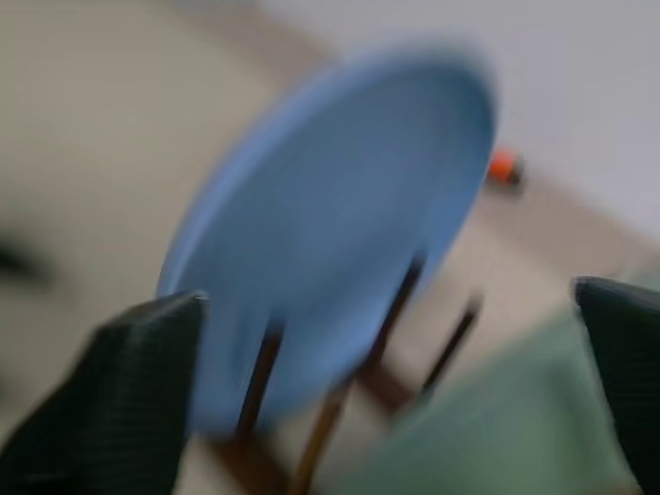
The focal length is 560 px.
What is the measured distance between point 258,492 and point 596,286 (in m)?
0.195

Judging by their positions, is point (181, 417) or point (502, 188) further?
point (502, 188)

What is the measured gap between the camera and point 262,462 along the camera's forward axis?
251 millimetres

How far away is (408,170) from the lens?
0.254 m

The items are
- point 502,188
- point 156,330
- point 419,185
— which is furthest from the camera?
point 502,188

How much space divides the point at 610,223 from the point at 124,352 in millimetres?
595

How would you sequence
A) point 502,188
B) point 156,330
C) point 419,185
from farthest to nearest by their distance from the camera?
point 502,188
point 419,185
point 156,330

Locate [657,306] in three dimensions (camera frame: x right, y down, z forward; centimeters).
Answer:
(4.8, 0.9, 7.9)

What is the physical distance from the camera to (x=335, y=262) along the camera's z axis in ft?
0.837

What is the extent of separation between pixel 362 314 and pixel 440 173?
85 millimetres

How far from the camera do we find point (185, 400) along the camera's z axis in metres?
0.090

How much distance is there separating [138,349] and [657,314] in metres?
0.072

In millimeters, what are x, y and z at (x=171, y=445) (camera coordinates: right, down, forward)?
(-24, 30, 82)

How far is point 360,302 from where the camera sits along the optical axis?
291 mm

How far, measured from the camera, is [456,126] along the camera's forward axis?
252 mm

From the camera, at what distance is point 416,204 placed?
0.919 feet

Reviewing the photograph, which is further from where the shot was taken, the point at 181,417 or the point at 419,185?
the point at 419,185

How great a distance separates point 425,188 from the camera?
276 millimetres

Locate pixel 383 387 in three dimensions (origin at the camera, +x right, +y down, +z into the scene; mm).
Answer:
(29, 75, 293)

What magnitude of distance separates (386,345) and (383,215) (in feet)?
0.276

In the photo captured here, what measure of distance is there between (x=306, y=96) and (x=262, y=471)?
17.5 cm

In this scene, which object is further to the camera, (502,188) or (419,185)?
(502,188)

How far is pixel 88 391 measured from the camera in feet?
0.212
